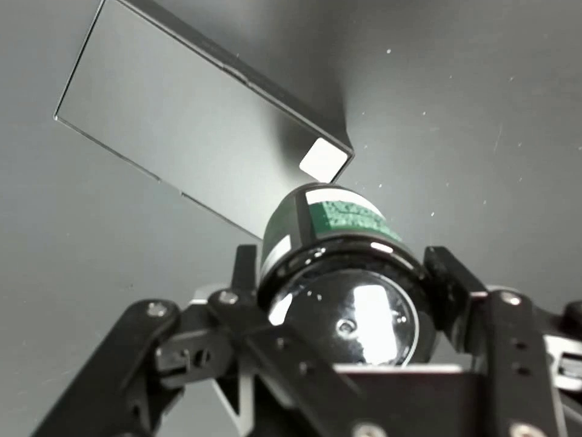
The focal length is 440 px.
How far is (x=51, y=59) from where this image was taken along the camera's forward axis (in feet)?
1.219

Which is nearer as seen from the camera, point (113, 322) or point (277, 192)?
point (277, 192)

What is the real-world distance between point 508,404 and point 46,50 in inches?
16.50

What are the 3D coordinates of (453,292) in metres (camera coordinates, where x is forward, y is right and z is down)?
(0.143, 0.051, 0.023)

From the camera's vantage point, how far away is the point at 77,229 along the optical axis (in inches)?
17.22

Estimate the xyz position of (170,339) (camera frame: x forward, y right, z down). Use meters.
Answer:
(0.106, -0.029, 0.029)

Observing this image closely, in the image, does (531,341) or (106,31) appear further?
(106,31)

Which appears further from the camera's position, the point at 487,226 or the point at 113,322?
the point at 113,322

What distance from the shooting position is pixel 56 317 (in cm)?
48.4

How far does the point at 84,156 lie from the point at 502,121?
0.371 m

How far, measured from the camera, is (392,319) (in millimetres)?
157

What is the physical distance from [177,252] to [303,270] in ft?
1.029

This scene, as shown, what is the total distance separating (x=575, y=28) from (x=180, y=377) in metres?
0.390

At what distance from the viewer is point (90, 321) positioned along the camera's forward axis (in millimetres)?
484

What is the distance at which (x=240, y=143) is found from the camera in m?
0.319

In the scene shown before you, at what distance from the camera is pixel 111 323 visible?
1.589ft

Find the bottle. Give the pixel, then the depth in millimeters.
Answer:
[351, 220], 173 millimeters

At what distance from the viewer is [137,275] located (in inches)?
18.00
